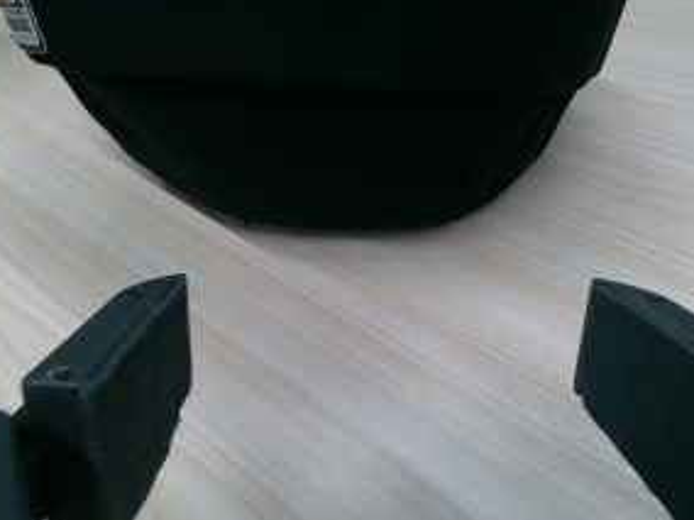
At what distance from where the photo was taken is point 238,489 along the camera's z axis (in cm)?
12.8

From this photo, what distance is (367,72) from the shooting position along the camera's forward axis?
139 mm

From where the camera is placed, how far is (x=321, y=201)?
0.177 metres

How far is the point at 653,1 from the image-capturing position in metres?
0.334

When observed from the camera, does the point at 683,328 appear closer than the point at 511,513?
Yes

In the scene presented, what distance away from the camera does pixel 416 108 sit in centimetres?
15.0

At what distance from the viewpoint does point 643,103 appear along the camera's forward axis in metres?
0.251

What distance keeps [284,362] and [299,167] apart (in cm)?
6.0

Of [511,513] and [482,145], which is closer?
[511,513]

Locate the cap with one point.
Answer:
(326, 93)

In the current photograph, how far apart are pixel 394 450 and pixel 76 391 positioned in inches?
3.63

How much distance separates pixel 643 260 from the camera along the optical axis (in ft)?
0.597

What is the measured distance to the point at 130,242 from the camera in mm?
188

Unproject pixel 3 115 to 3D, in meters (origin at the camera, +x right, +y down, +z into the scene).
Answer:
(-0.166, -0.070, 0.250)

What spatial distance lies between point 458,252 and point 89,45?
0.426 feet

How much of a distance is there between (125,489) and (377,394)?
86 millimetres

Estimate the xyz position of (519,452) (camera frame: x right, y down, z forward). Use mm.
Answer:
(43, 49, 134)

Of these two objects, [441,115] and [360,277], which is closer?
[441,115]
